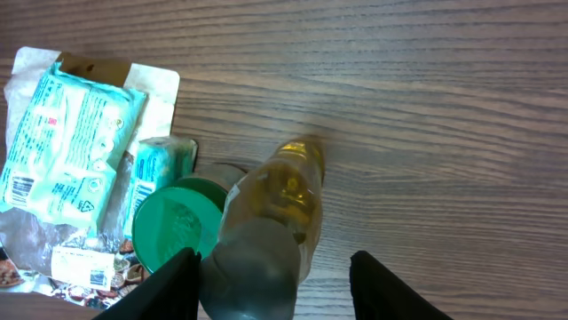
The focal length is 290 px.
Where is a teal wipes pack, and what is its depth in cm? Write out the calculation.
Position in the image: (77, 123)
Edge pixels: (42, 221), (92, 82)
Size in the image = √((92 - 42)² + (221 - 82)²) = 148 px
Actual size ≈ 11.9 cm
Depth = focal length · actual size / size in the image = 290 · 11.9 / 148 = 23.3 cm
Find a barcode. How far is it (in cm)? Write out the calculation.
Position in the image: (22, 182)
Edge pixels: (19, 205), (23, 177)
Size in the image = √((23 - 19)² + (205 - 177)²) = 28 px
Actual size ≈ 2.2 cm
Depth = focal length · actual size / size in the image = 290 · 2.2 / 28 = 22.8 cm
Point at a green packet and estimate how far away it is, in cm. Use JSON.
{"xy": [164, 161], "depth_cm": 20.5}
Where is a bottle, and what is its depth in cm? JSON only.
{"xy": [255, 268], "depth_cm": 8.0}
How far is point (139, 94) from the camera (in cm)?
23.7
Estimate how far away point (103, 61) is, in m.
0.25
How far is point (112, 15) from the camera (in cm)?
24.5
